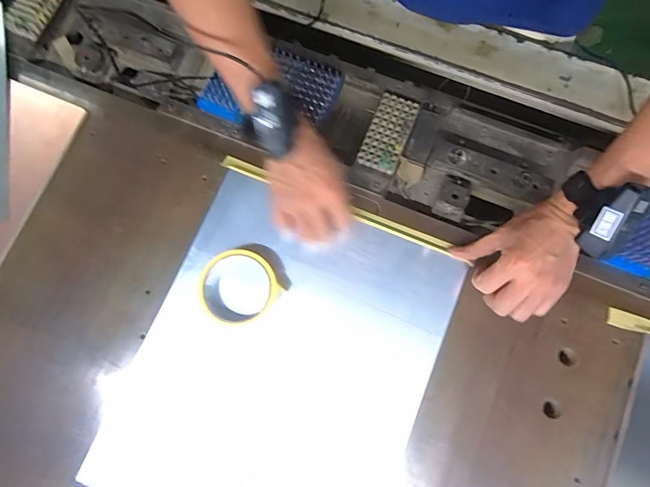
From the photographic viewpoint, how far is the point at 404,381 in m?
0.466

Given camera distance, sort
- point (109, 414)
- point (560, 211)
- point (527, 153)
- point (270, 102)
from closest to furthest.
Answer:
1. point (270, 102)
2. point (560, 211)
3. point (109, 414)
4. point (527, 153)

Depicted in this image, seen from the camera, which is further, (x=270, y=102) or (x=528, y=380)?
(x=528, y=380)

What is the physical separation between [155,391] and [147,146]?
1.026ft

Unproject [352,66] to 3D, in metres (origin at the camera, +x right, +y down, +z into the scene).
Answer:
(0.038, -0.244, 0.548)

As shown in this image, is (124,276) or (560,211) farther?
(124,276)

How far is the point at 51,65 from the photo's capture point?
1.978 feet

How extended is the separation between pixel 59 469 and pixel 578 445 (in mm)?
591

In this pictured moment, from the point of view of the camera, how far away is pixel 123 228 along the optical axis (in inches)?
19.99

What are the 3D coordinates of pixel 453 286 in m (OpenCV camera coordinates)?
(0.155, 0.052, 0.483)

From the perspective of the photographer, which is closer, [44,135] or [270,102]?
[270,102]

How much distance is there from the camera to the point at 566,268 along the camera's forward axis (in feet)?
1.395

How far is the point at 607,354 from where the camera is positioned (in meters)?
0.476

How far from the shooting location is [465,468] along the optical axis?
45.4 cm

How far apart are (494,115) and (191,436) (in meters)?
0.572

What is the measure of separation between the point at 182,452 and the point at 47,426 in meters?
0.159

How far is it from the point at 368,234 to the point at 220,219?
0.617 feet

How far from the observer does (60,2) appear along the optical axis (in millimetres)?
583

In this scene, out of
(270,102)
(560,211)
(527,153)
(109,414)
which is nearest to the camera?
(270,102)

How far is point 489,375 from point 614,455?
0.159 m

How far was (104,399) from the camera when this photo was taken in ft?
1.550

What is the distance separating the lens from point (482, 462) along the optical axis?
1.497 ft

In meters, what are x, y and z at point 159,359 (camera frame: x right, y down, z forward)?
(-0.200, 0.140, 0.483)
